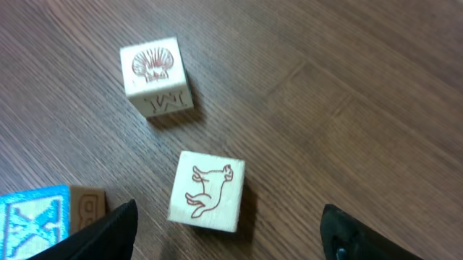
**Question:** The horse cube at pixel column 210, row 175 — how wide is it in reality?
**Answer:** approximately 2.9 cm

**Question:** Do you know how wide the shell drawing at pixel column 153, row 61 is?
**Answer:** approximately 2.1 cm

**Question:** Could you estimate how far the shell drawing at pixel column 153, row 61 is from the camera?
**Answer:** approximately 11.9 cm

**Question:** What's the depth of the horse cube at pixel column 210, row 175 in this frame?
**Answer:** approximately 10.2 cm

